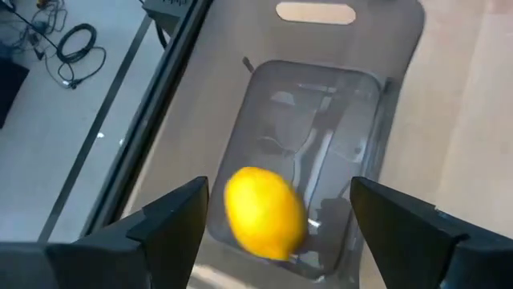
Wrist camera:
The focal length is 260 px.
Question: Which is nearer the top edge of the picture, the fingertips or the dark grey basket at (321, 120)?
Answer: The dark grey basket at (321, 120)

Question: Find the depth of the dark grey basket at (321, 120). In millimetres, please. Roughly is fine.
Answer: About 214 millimeters

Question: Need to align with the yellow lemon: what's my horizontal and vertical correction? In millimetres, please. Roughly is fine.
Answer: 7 millimeters to the left, then 33 millimeters down

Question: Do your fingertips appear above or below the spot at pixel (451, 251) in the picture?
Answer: Above

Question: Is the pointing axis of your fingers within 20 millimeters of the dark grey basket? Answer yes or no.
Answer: No

